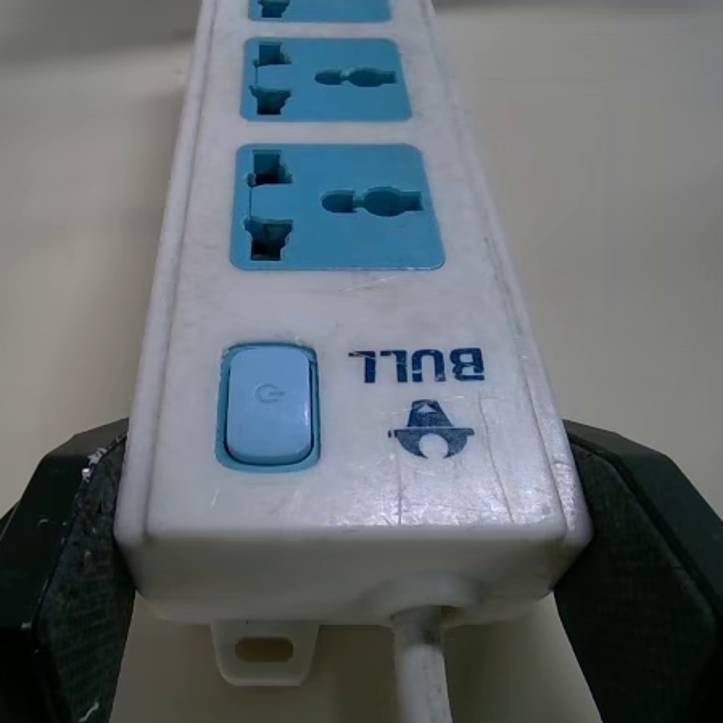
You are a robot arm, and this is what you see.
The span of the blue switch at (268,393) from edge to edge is 1.2cm.
